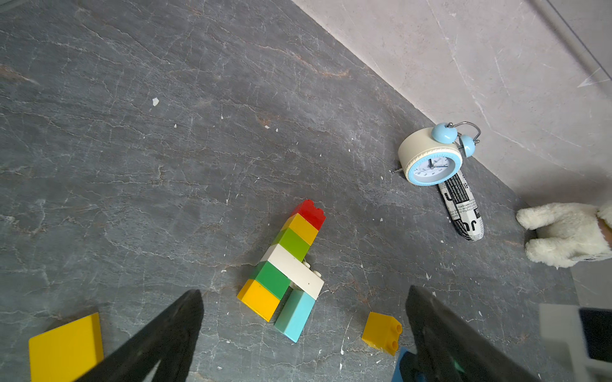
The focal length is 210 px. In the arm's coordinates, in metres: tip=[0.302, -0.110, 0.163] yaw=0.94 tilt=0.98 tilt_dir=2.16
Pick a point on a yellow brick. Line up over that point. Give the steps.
Yellow brick: pixel (256, 296)
Where the gripper would land: (245, 294)
Offset right in the image ≈ 0.010 m
Offset up in the image ≈ -0.002 m
Image right, in the arm's axes = (cos(yaw), sin(yaw)) = (cos(0.94), sin(0.94)) = (0.590, 0.808)
Image up, in the arm's axes = (-sin(yaw), cos(yaw)) = (-0.808, 0.590)
Move = offset right × image right + offset up × image up = 0.010 × (0.590, 0.808) + (-0.002) × (-0.808, 0.590) = (0.008, 0.007) m
Goal = tip + move = (0.302, -0.110) + (0.008, 0.007) = (0.310, -0.103) m
Length of the move = √(0.008² + 0.007²) = 0.011 m
Lined up before moving (within 0.02 m)? 0.011 < 0.02, so yes
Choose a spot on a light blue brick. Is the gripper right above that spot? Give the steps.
Light blue brick: pixel (294, 314)
Where the gripper would land: (245, 294)
Offset right in the image ≈ 0.047 m
Offset up in the image ≈ -0.017 m
Image right, in the arm's axes = (cos(yaw), sin(yaw)) = (cos(0.94), sin(0.94)) = (0.590, 0.808)
Image up, in the arm's axes = (-sin(yaw), cos(yaw)) = (-0.808, 0.590)
Move = offset right × image right + offset up × image up = 0.047 × (0.590, 0.808) + (-0.017) × (-0.808, 0.590) = (0.041, 0.028) m
Goal = tip + move = (0.302, -0.110) + (0.041, 0.028) = (0.343, -0.082) m
Length of the move = √(0.041² + 0.028²) = 0.050 m
Lined up (within 0.02 m)? 0.050 ≥ 0.02, so no
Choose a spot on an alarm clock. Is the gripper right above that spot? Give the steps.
Alarm clock: pixel (430, 152)
Where the gripper would land: (245, 294)
Offset right in the image ≈ 0.240 m
Offset up in the image ≈ 0.175 m
Image right, in the arm's axes = (cos(yaw), sin(yaw)) = (cos(0.94), sin(0.94)) = (0.590, 0.808)
Image up, in the arm's axes = (-sin(yaw), cos(yaw)) = (-0.808, 0.590)
Move = offset right × image right + offset up × image up = 0.240 × (0.590, 0.808) + 0.175 × (-0.808, 0.590) = (0.000, 0.297) m
Goal = tip + move = (0.302, -0.110) + (0.000, 0.297) = (0.302, 0.187) m
Length of the move = √(0.000² + 0.297²) = 0.297 m
Lined up (within 0.02 m)? 0.297 ≥ 0.02, so no
